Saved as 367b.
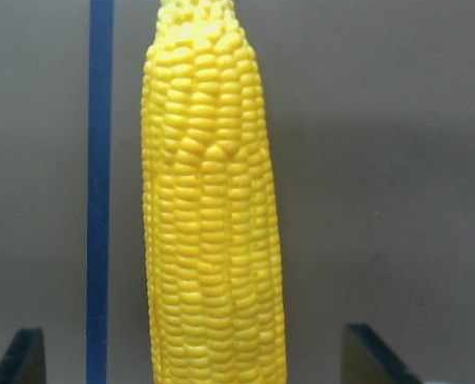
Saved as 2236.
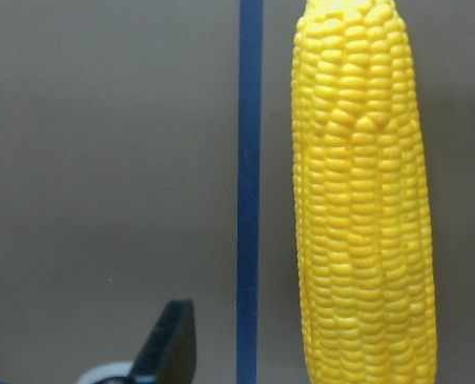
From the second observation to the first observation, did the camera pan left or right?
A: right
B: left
A

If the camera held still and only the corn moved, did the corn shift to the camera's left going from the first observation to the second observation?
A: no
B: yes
A

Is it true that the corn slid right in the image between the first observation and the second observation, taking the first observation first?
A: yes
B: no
A

